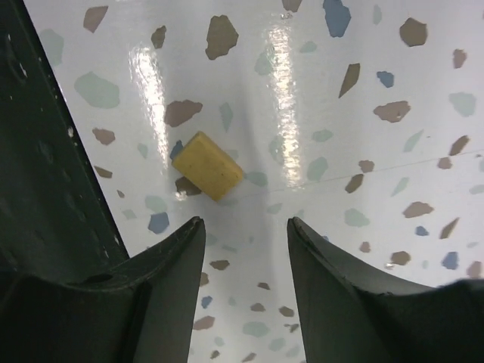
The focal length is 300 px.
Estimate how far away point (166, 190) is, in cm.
17.0
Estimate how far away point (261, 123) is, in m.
0.160
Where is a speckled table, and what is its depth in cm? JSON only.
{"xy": [378, 60], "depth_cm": 15.3}
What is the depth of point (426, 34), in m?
0.150
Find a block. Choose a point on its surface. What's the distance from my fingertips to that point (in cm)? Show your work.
Where the fingertips would meet: pixel (245, 221), depth ≈ 14.9 cm
Block: pixel (208, 166), depth ≈ 15.3 cm
Forward = object depth - fingertip depth = 15.3 - 14.9 = 0.4 cm
Right of the fingertips ≈ -1.9 cm
Down from the fingertips ≈ -2.8 cm
Total distance = √(forward² + right² + down²) = √(0.4² + (-1.9)² + (-2.8)²) = 3.4 cm
